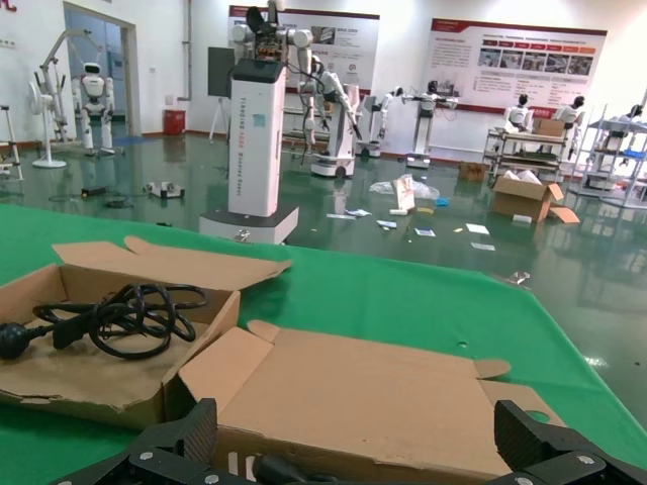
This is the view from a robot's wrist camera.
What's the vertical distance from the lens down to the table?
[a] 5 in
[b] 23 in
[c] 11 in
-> [c]
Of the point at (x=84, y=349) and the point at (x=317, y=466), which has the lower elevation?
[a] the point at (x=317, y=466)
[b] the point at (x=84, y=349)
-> [b]
